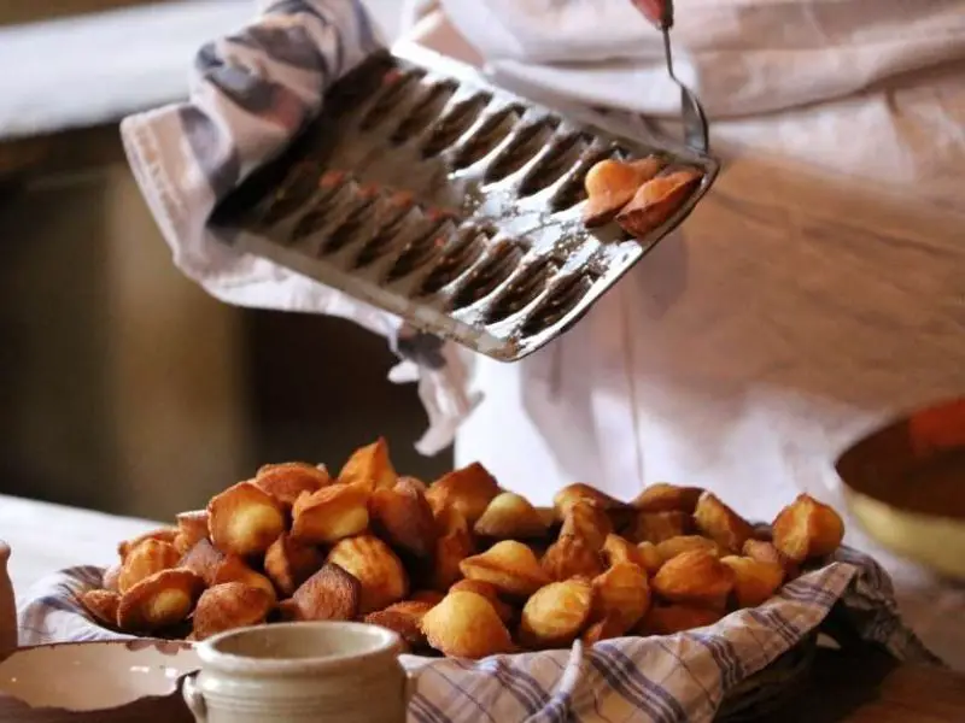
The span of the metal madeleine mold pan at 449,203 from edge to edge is 21.0 cm.
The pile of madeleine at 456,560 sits 142.5 cm from the camera.
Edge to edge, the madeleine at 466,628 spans 3.9 cm.
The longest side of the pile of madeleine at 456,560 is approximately 49.2 cm.
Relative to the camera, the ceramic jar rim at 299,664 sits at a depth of 108.1 cm.
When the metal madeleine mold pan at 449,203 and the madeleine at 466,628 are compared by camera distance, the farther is the metal madeleine mold pan.
